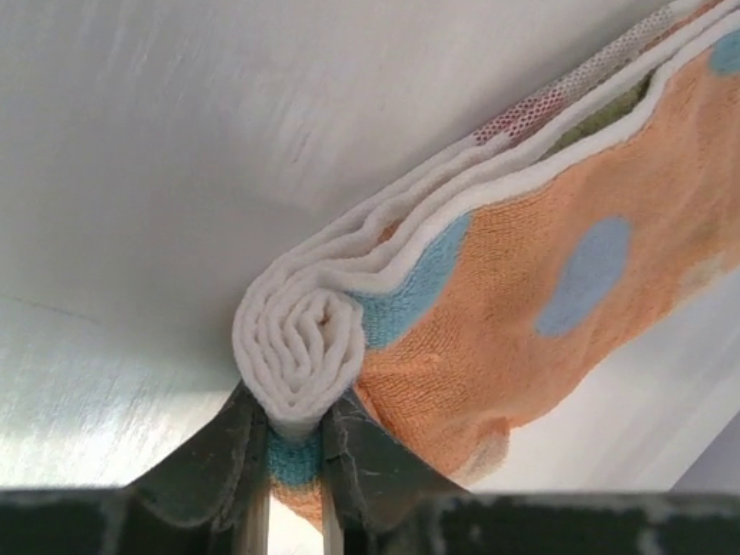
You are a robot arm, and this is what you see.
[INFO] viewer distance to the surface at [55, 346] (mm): 108
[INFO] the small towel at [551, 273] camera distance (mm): 191
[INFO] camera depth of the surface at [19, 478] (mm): 119
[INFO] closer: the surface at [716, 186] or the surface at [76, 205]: surface at [76, 205]
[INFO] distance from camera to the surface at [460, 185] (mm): 147
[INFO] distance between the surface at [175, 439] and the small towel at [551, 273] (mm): 118
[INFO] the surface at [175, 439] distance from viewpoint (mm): 144
